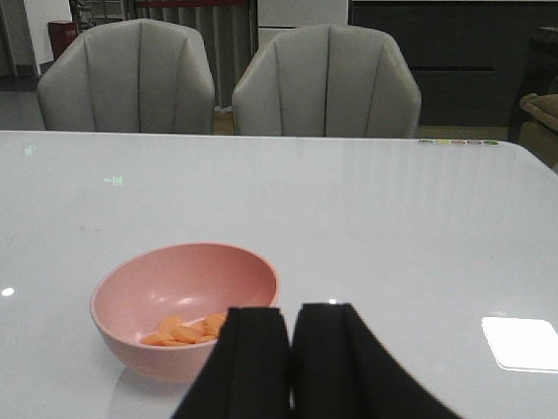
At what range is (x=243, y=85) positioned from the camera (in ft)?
4.017

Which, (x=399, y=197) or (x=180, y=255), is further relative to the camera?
(x=399, y=197)

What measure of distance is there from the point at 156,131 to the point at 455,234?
101.9 centimetres

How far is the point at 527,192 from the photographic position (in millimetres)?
664

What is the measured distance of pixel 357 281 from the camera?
0.470 metres

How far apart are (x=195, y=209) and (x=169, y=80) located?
32.27 inches

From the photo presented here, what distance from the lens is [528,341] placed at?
0.393 metres

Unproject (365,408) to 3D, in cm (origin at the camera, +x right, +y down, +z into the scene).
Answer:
(1.4, 3.3, 8.2)

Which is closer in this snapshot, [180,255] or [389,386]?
[389,386]

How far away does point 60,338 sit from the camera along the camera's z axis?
39.6cm

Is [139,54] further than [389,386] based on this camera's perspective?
Yes

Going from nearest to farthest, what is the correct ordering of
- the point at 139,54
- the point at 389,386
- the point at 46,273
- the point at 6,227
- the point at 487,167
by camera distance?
the point at 389,386, the point at 46,273, the point at 6,227, the point at 487,167, the point at 139,54

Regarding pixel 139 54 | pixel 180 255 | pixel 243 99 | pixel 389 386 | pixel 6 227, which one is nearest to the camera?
pixel 389 386

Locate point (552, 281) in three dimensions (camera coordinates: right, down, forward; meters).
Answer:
(0.262, 0.069, 0.471)

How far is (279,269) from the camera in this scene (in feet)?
1.601

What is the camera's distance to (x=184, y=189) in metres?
0.676

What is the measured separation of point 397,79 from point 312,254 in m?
0.801

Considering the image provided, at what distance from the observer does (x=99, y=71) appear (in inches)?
53.12

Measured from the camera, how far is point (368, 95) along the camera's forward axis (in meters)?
1.252

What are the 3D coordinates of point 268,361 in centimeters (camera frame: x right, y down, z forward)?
(-0.2, 2.9, 9.5)

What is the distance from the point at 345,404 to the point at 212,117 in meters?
1.231

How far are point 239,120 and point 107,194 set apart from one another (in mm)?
619

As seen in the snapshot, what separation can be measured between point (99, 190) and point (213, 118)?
2.119 ft
